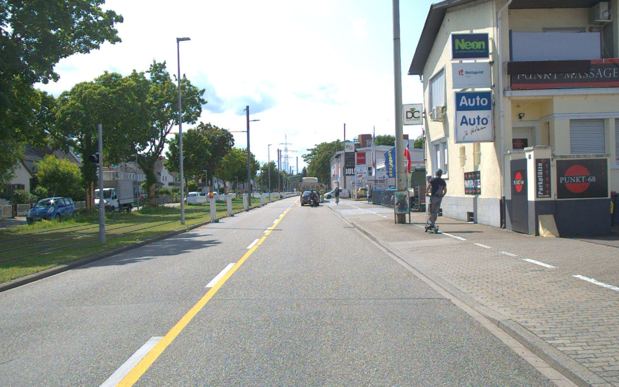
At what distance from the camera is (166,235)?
2041 centimetres

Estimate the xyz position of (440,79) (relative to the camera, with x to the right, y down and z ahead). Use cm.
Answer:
(598, -496, 2522)

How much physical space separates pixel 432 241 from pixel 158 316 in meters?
9.85

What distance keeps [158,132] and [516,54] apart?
130ft

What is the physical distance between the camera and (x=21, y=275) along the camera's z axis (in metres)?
10.5

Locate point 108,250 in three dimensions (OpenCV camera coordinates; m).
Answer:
(-5.39, 1.46, 15.12)

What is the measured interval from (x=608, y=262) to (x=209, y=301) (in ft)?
22.8

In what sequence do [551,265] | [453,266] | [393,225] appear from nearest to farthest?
[551,265], [453,266], [393,225]

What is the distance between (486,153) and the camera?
19027 mm

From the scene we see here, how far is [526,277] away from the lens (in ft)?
29.2

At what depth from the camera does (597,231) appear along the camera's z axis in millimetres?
15034

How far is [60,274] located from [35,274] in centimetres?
65

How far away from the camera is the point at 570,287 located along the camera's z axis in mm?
7858

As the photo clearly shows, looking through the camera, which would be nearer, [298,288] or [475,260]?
[298,288]

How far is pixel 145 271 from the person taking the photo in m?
10.9

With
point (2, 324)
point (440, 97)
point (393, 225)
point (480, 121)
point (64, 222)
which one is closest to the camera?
point (2, 324)

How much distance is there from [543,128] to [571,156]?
12.8ft

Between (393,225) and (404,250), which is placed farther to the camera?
(393,225)

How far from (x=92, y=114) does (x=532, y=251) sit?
3179 cm

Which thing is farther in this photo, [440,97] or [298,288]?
[440,97]

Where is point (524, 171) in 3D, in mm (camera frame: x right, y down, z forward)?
(6095, -597, 15647)

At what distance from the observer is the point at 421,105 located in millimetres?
28428

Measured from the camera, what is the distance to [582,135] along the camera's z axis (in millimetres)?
17861
